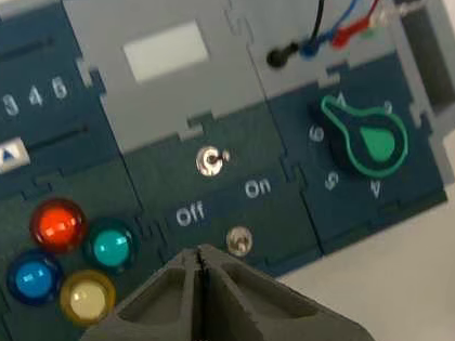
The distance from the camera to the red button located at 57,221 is 11 inches.
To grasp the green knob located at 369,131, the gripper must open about 2 inches.
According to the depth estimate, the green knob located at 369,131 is 11 inches from the camera.
